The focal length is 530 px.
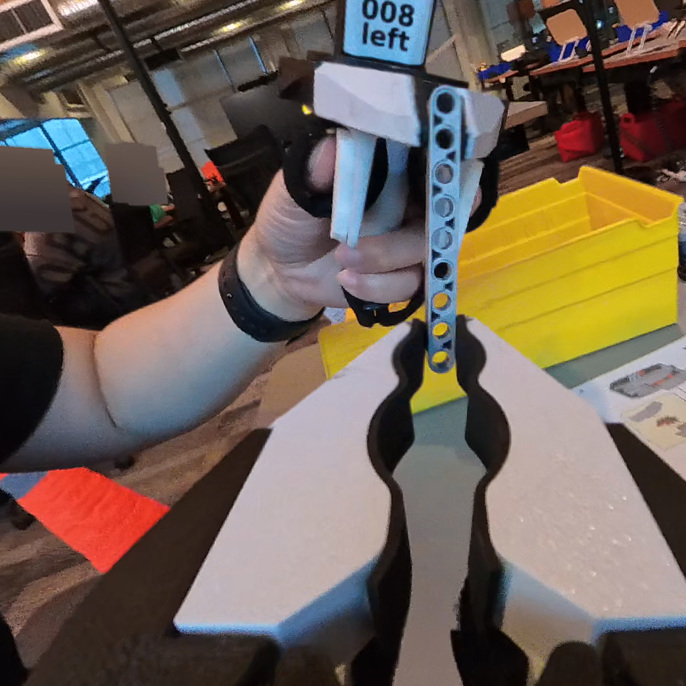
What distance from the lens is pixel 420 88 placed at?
0.473 feet

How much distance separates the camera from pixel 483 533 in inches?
2.80

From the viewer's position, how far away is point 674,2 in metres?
3.760

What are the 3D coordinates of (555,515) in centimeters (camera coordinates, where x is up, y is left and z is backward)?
(-2.5, -3.1, -7.2)

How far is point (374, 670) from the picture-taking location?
245 millimetres

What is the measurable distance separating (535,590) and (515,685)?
0.625ft

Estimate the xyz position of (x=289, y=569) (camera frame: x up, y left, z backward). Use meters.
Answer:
(-0.030, 0.006, -0.071)

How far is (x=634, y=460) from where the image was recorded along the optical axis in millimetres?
79

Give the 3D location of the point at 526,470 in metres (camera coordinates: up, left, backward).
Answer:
(-0.021, -0.030, -0.080)

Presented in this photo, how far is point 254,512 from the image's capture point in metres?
0.082

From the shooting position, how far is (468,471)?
1.130ft

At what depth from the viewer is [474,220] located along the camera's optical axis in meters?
0.226

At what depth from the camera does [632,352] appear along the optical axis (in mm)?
376
